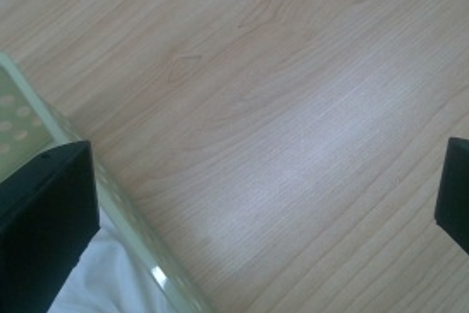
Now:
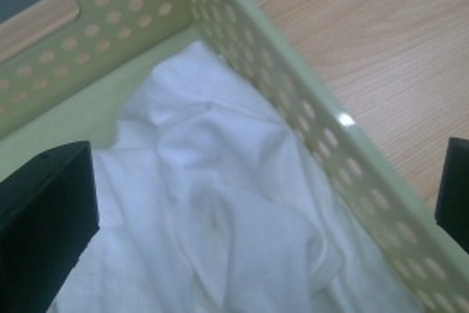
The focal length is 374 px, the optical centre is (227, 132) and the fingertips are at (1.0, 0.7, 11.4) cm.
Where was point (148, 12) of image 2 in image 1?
[22, 128]
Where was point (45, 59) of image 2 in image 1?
out of view
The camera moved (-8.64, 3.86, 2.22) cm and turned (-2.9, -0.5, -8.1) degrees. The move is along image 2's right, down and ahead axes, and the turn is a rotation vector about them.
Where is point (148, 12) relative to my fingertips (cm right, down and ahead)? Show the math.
Match in image 1: (22, 128)
Lens distortion: small
Without the rotation = (22, 128) rotated by (2.9, 0.5, 8.1) degrees = (29, 81)
Disparity in x = 29 − 148 = -119 px
Pixels from centre = 29 − 227 = -198 px
Depth = (focal length × move right − pixels from centre × move ahead) / disparity = (374 × (-8.64) − (-198) × 2.22) / (-119) = (-3231.36 − (-439.56)) / (-119) = -2791.8 / (-119) = 23.5 cm
Right of the camera = (x − centre x) × depth / focal length = (148 − 227) × 23.5 / 374 = -5.0 cm
Down from the camera = (y − centre y) × depth / focal length = (12 − 132) × 23.5 / 374 = -7.5 cm
Offset = (right, down, depth) − fingertips = (-5.0, -7.5, 23.5) − (1.0, 0.7, 11.4) = (-6.0, -8.2, 12.1) cm
Would the fingertips close on that exact spot? no
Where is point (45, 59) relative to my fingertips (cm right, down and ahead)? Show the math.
Match in image 1: out of view, so can't triangulate
Depth by eye ≈ 21.4 cm
Right of the camera = (x − centre x) × depth / focal length = (45 − 227) × 21.4 / 374 = -10.4 cm
Down from the camera = (y − centre y) × depth / focal length = (59 − 132) × 21.4 / 374 = -4.2 cm
Offset = (right, down, depth) − fingertips = (-10.4, -4.2, 21.4) − (1.0, 0.7, 11.4) = (-11.4, -4.9, 10.0) cm
Would the fingertips close on that exact spot? no
